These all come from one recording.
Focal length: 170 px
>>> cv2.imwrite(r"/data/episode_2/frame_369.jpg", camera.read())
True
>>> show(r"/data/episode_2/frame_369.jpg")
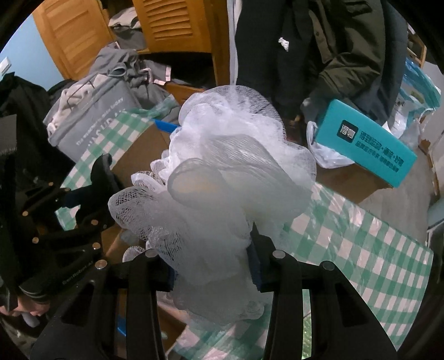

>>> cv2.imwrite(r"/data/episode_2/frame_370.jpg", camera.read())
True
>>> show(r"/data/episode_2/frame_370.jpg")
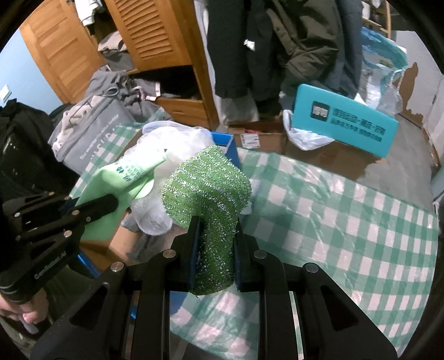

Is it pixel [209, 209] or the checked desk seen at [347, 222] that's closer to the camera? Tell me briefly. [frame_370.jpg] Pixel [209, 209] is in front.
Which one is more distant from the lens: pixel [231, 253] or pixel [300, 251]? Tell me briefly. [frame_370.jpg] Pixel [300, 251] sits farther back.
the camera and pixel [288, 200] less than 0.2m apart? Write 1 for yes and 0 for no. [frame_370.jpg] 0
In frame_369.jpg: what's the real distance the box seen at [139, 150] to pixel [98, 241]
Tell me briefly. About 0.212m apart.
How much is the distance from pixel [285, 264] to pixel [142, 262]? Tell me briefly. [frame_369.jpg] approx 0.068m
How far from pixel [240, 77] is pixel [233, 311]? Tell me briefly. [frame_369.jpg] 0.548m
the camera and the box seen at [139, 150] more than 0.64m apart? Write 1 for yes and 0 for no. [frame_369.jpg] 0
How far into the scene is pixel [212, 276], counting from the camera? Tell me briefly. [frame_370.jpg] Close to 0.079m.
